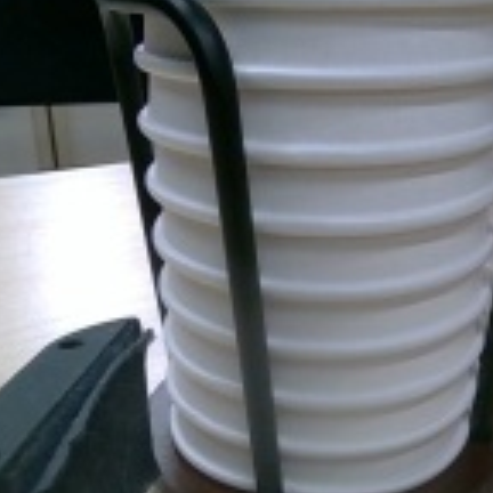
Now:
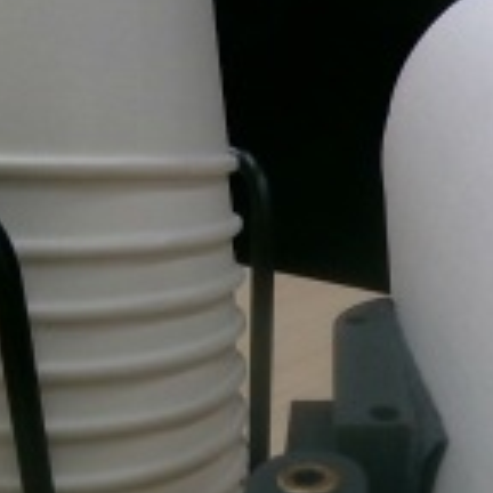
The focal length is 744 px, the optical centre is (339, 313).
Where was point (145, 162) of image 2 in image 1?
out of view
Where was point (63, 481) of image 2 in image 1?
out of view
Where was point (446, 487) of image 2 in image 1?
out of view
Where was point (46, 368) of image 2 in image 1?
out of view
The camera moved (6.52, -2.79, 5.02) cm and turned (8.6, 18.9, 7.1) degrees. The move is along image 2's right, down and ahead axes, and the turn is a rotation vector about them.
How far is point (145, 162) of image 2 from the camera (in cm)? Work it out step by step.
Same point in image 1: out of view, so can't triangulate
Depth by eye ≈ 16.2 cm
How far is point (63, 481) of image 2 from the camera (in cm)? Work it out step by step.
Same point in image 1: out of view, so can't triangulate
Depth by eye ≈ 16.8 cm
